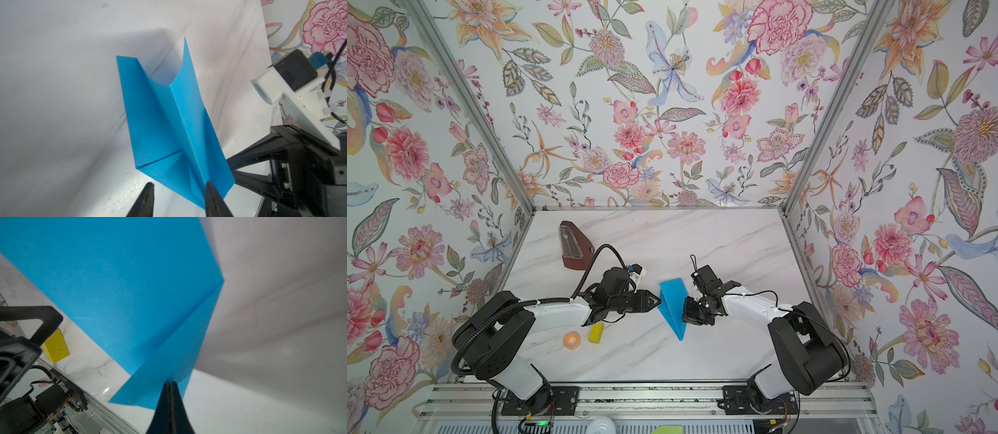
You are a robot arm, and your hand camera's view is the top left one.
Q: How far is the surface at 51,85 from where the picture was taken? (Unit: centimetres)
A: about 9.8 centimetres
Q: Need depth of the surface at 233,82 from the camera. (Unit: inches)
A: about 10.8 inches
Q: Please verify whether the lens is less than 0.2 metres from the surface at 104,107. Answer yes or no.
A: yes
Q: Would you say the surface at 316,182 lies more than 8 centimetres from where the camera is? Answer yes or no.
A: yes
